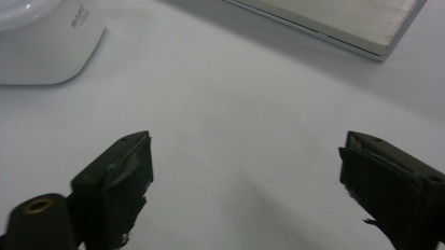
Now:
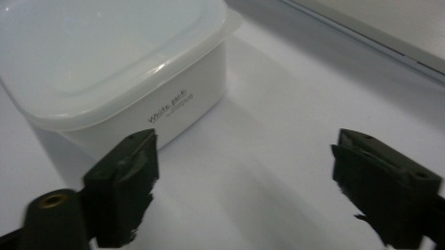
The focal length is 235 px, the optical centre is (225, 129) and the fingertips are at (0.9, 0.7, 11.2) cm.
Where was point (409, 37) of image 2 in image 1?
[320, 17]
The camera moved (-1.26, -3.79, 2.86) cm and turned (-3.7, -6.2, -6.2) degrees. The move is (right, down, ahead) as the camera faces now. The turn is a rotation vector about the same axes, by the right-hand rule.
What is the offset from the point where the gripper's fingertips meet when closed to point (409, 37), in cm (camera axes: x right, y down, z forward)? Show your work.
In image 1: (320, 17)
Lens distortion: small
With the camera's turn undone = (320, 17) rotated by (3.7, 6.2, 6.2) degrees = (369, 4)
Shift in x = 369 - 409 = -40 px
Pixels from centre = 369 - 225 = 144 px
Depth = (focal length · move right - pixels from centre · move ahead) / shift = (235 · (-1.26) - 144 · 2.86) / (-40) = (-296.1 - 411.84) / (-40) = -707.94 / (-40) = 17.7 cm
Right of the camera ≈ 14.0 cm
Down from the camera ≈ -7.0 cm
Offset = (right, down, depth) - fingertips = (14.0, -7.0, 17.7) - (0.9, 0.7, 11.2) = (13.1, -7.7, 6.5) cm
Would closing now pinch that exact spot? no
